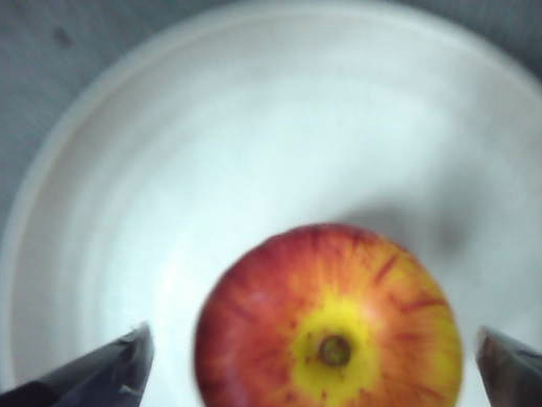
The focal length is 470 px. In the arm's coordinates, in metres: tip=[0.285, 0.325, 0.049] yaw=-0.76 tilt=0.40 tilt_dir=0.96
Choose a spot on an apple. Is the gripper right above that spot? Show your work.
Apple: pixel (329, 354)
Where the gripper would land: (317, 340)
Gap right in the picture: about 0.004 m
Gap up in the picture: about 0.001 m
Picture right, in the arm's axes = (cos(yaw), sin(yaw)) = (cos(-0.76), sin(-0.76)) = (0.725, -0.689)
Picture up, in the arm's axes = (-sin(yaw), cos(yaw)) = (0.689, 0.725)
Move = gap right * picture right + gap up * picture up = 0.004 * (0.725, -0.689) + 0.001 * (0.689, 0.725) = (0.004, -0.002) m
Target = tip + move = (0.285, 0.325) + (0.004, -0.002) = (0.289, 0.323) m
Length of the move = sqrt(0.004^2 + (-0.002)^2) = 0.004 m
Lined up (within 0.02 m)? 0.004 < 0.02, so yes
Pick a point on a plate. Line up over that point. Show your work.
Plate: pixel (102, 188)
Where the gripper would land: (317, 340)
Gap right in the picture: about -0.074 m
Gap up in the picture: about 0.046 m
Picture right, in the arm's axes = (cos(yaw), sin(yaw)) = (cos(-0.76), sin(-0.76)) = (0.725, -0.689)
Picture up, in the arm's axes = (-sin(yaw), cos(yaw)) = (0.689, 0.725)
Move = gap right * picture right + gap up * picture up = -0.074 * (0.725, -0.689) + 0.046 * (0.689, 0.725) = (-0.022, 0.084) m
Target = tip + move = (0.285, 0.325) + (-0.022, 0.084) = (0.263, 0.409) m
Length of the move = sqrt((-0.022)^2 + 0.084^2) = 0.087 m
Already lined up (within 0.02 m)? 0.087 >= 0.02, so no
